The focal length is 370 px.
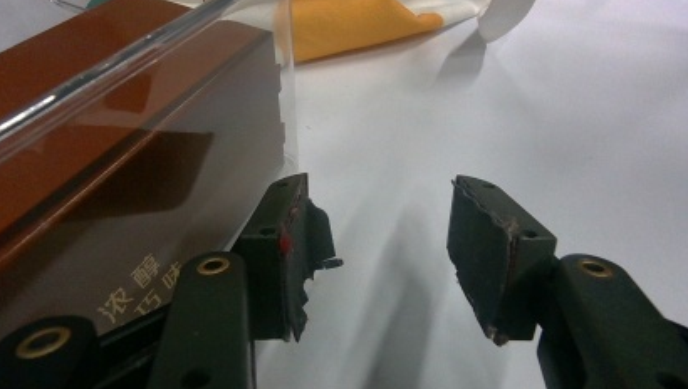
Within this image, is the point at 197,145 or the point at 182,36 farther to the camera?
the point at 197,145

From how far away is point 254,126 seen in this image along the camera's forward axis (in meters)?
0.106

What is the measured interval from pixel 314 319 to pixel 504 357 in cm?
5.8

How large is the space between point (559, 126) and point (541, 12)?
122mm

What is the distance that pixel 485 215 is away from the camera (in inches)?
3.07

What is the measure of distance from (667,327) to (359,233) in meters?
0.089

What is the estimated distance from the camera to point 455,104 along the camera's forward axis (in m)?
0.180

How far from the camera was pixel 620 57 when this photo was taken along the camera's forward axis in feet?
0.721

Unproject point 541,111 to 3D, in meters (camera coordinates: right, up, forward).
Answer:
(0.100, 0.042, 0.182)

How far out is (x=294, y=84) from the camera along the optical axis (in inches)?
6.99

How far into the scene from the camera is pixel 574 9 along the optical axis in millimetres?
256

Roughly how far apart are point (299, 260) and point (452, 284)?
6.4 centimetres

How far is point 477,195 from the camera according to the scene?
0.085 m

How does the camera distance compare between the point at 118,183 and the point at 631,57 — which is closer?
the point at 118,183

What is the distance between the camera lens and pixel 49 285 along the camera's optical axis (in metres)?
0.063

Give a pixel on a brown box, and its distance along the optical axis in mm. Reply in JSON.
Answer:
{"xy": [118, 160], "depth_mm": 68}

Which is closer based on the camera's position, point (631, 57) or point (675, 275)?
point (675, 275)

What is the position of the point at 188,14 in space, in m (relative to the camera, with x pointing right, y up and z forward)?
(-0.027, 0.032, 0.063)
